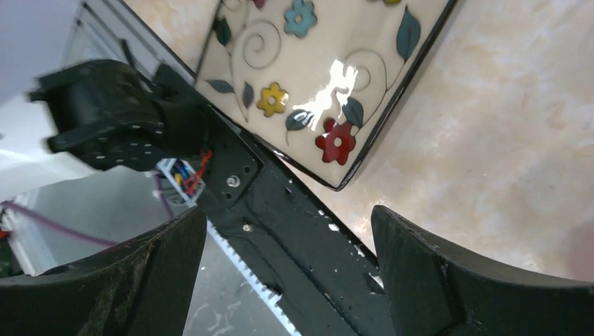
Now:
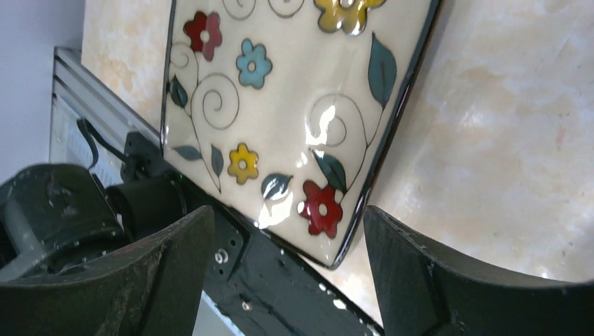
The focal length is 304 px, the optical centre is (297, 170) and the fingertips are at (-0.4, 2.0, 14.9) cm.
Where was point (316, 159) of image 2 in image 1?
[339, 101]
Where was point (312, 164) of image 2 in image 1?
[336, 104]
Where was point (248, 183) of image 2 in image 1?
[274, 116]
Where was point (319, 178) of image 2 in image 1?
[339, 116]
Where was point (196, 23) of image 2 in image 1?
out of view
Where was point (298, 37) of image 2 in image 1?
[343, 1]
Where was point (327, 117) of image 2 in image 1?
[356, 68]
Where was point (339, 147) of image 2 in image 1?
[362, 91]
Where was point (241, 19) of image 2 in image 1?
out of view
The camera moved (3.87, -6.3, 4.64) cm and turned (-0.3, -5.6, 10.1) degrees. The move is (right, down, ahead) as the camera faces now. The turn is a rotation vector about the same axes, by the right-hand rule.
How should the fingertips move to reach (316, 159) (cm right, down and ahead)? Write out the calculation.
Same point in image 1: (339, 101)
Lens distortion: small
Corrected for the turn = (339, 101) rotated by (0.3, 5.6, -10.1) degrees = (356, 89)
Shift in y = 89 - 159 = -70 px
Pixels from centre = 89 - 170 = -81 px
Depth = (focal length · move down - pixels from centre · move ahead) / shift = (304 · (-6.3) - (-81) · 4.64) / (-70) = (-1915.2 - (-375.84)) / (-70) = -1539.36 / (-70) = 22.0 cm
Right of the camera = (x - centre x) · depth / focal length = (316 - 297) · 22.0 / 304 = 1.4 cm
Down from the camera = (y - centre y) · depth / focal length = (159 - 170) · 22.0 / 304 = -0.8 cm
Offset = (right, down, depth) - fingertips = (1.4, -0.8, 22.0) - (-0.4, 2.0, 14.9) = (1.8, -2.8, 7.1) cm
Would the fingertips close on that exact spot? no
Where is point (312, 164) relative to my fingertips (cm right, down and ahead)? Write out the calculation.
Same point in image 1: (336, 104)
Lens distortion: small
Corrected for the turn = (336, 104) rotated by (0.3, 5.6, -10.1) degrees = (354, 93)
Shift in y = 93 - 164 = -71 px
Pixels from centre = 93 - 170 = -77 px
Depth = (focal length · move down - pixels from centre · move ahead) / shift = (304 · (-6.3) - (-77) · 4.64) / (-71) = (-1915.2 - (-357.28)) / (-71) = -1557.92 / (-71) = 21.9 cm
Right of the camera = (x - centre x) · depth / focal length = (312 - 297) · 21.9 / 304 = 1.1 cm
Down from the camera = (y - centre y) · depth / focal length = (164 - 170) · 21.9 / 304 = -0.4 cm
Offset = (right, down, depth) - fingertips = (1.1, -0.4, 21.9) - (-0.4, 2.0, 14.9) = (1.5, -2.4, 7.0) cm
Would the fingertips close on that exact spot? no
